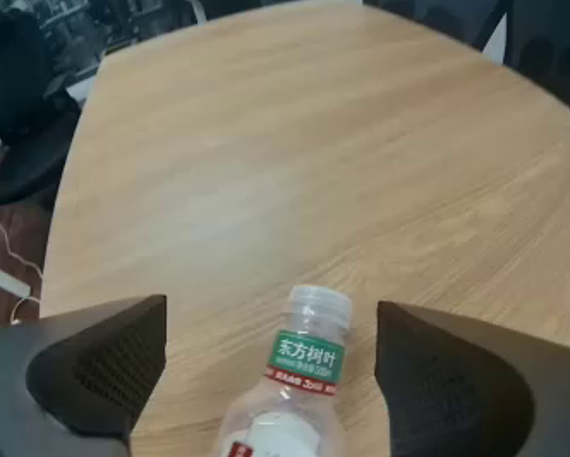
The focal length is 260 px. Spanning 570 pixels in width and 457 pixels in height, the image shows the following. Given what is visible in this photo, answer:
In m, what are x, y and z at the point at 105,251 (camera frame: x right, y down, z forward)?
(-0.148, 0.023, 0.190)

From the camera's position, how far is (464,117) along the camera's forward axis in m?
0.24

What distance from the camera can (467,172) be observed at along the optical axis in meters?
0.20

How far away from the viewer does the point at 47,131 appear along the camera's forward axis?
74.5 centimetres

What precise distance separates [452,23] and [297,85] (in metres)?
0.48

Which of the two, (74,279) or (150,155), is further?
(150,155)

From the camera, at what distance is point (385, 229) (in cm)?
18.3

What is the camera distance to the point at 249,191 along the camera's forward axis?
0.21 metres

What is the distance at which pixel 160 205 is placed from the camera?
0.696 feet

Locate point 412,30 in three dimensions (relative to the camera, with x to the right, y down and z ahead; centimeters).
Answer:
(26.0, -38.1, 39.0)

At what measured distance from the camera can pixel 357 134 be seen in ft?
0.79

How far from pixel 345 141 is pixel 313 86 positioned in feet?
0.38

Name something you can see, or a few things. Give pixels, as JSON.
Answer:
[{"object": "glossy label", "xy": [306, 361]}]

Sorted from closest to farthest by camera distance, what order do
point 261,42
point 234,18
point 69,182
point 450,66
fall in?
1. point 69,182
2. point 450,66
3. point 261,42
4. point 234,18

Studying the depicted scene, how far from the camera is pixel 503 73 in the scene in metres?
0.29

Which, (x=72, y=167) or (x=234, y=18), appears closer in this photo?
(x=72, y=167)

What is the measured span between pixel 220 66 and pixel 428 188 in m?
0.35

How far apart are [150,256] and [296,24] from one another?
1.747ft
